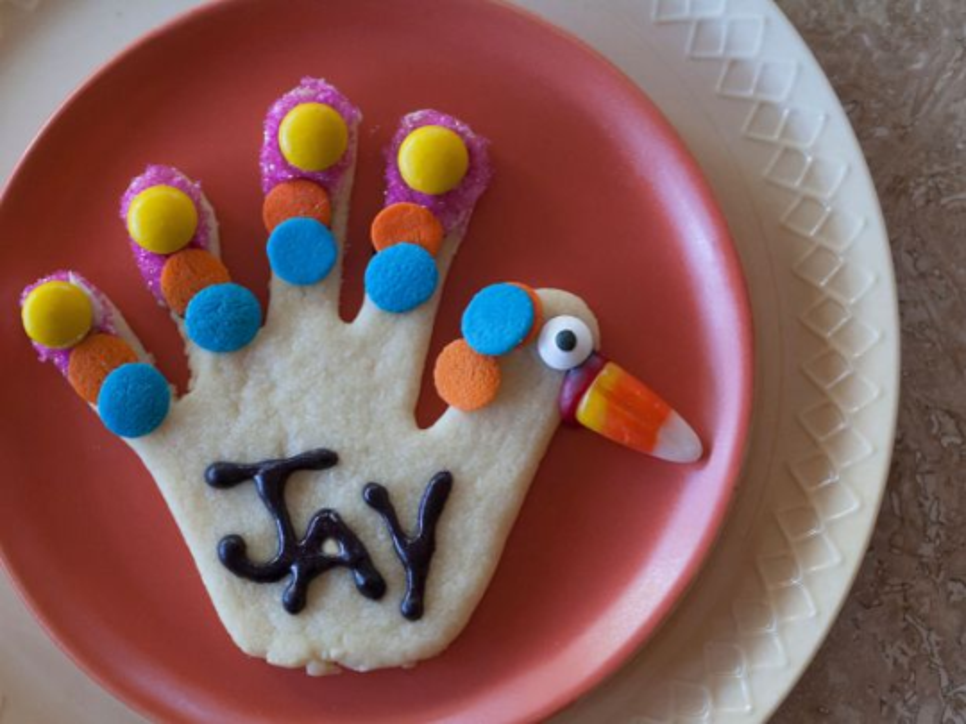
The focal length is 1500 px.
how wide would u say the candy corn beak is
0.5in
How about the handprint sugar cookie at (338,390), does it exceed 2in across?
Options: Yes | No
Yes
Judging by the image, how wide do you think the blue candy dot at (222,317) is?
0.5in
